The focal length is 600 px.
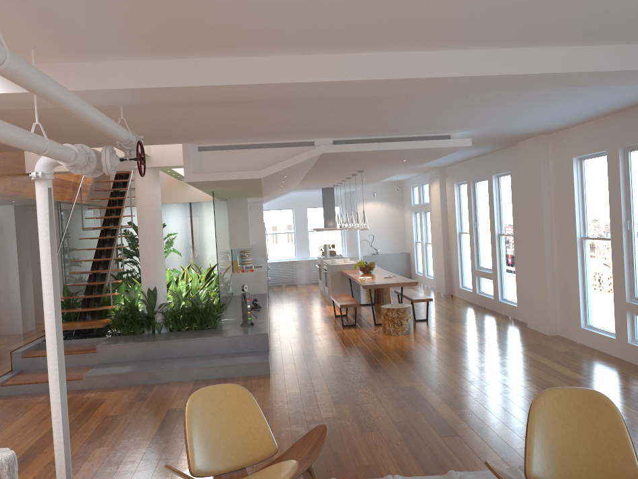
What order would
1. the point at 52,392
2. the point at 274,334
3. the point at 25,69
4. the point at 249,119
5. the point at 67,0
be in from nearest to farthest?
the point at 25,69 → the point at 67,0 → the point at 52,392 → the point at 249,119 → the point at 274,334

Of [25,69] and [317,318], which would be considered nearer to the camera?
[25,69]

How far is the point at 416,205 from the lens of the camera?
15314 mm

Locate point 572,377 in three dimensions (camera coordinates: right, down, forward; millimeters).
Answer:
(2566, 1395, 6060)

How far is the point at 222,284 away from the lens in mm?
9439

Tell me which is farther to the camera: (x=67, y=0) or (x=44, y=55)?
(x=44, y=55)

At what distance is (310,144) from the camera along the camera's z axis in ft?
23.5

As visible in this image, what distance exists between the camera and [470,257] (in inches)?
460

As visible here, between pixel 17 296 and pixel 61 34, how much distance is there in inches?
356

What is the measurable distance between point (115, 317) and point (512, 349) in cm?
511

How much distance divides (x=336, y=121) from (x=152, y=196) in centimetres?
321

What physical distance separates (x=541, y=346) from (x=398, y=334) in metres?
2.05

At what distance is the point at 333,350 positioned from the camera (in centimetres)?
796

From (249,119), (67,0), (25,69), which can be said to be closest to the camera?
(25,69)

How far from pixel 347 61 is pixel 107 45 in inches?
57.5

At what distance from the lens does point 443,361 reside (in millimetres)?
7025

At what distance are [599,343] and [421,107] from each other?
3.80m

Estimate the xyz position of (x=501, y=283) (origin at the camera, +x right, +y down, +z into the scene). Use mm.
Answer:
(3087, 743, 10123)

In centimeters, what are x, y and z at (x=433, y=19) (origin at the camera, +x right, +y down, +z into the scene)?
(63, -121, 328)

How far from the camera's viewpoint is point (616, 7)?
3.25 meters

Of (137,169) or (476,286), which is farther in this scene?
(476,286)

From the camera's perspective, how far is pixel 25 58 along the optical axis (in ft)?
11.7

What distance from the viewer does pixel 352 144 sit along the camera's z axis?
7.04 m
